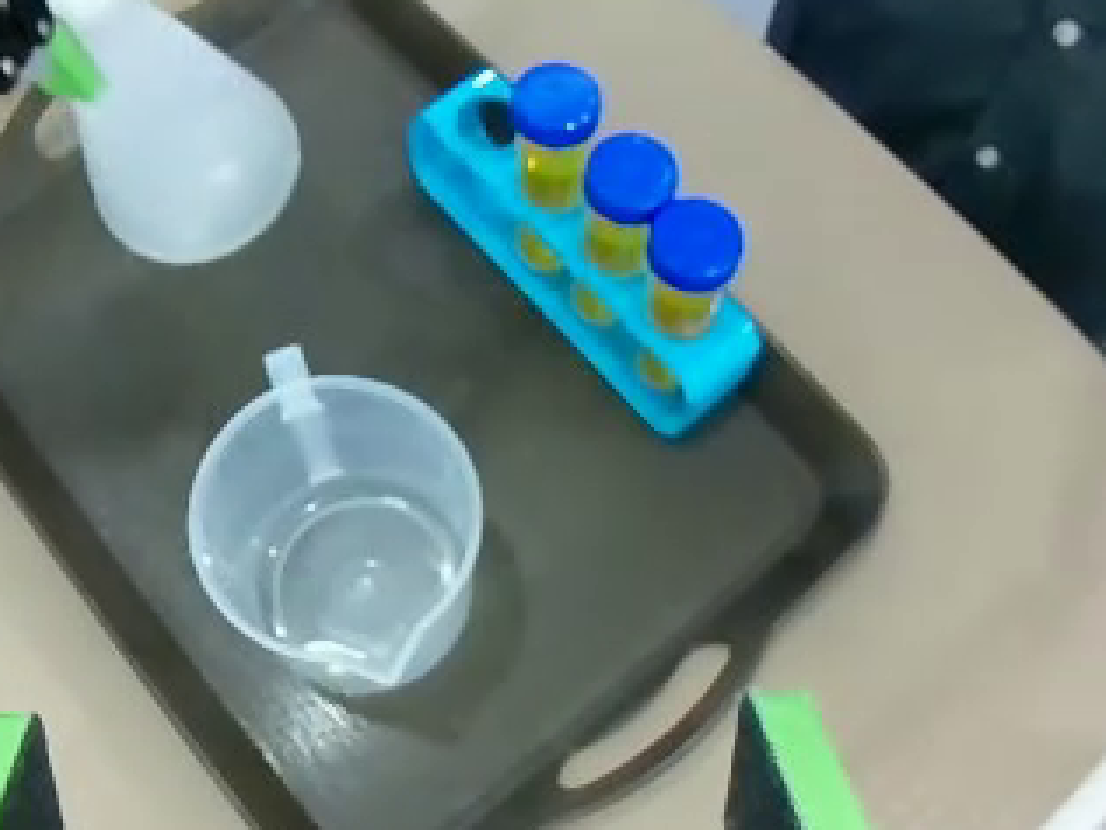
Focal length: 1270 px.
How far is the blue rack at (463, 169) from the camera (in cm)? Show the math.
Physical span ≈ 17.3 cm
Edges: (432, 103), (726, 397)
Span in pixels = √((726 − 432)² + (397 − 103)²) = 416 px
Depth = focal length × physical span ÷ span in pixels = 1270 × 17.3 ÷ 416 = 52.8 cm
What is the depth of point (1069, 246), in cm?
59.9
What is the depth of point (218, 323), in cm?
56.1
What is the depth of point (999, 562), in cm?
49.6
